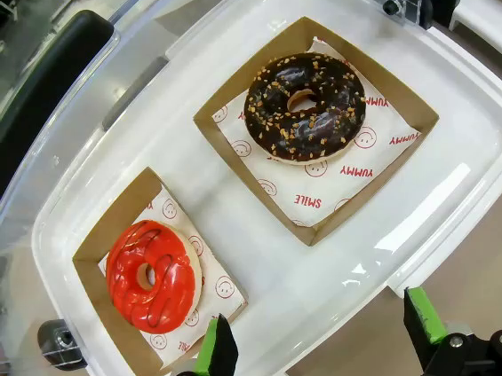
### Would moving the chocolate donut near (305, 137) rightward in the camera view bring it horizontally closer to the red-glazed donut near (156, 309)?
no

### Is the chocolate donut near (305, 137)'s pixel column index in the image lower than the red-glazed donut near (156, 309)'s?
no

